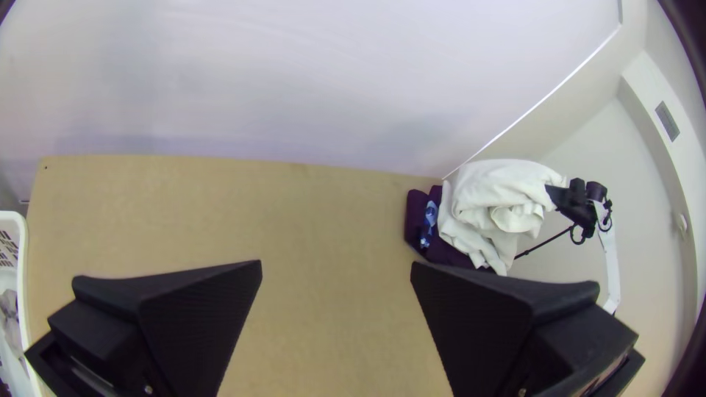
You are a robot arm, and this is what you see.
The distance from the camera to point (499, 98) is 0.726 m.
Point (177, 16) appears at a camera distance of 0.267 m.
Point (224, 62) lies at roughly 0.391 m from the camera.
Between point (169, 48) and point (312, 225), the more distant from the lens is point (312, 225).
